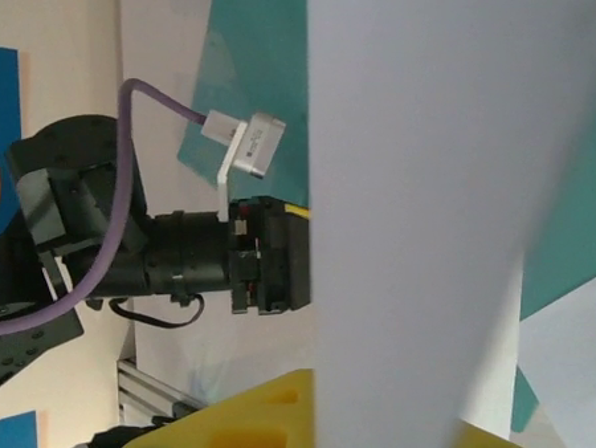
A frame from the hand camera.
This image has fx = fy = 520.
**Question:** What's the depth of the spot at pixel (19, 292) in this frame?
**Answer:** 30.9 centimetres.

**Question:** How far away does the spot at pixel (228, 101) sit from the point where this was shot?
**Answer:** Maybe 56.8 centimetres.

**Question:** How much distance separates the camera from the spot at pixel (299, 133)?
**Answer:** Estimated at 47.2 centimetres.

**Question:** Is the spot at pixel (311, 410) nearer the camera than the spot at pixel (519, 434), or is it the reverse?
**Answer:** The spot at pixel (311, 410), I think.

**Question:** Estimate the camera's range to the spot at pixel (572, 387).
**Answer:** It's about 29.5 centimetres away.

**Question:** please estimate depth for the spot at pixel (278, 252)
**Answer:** I'd estimate 32.4 centimetres.

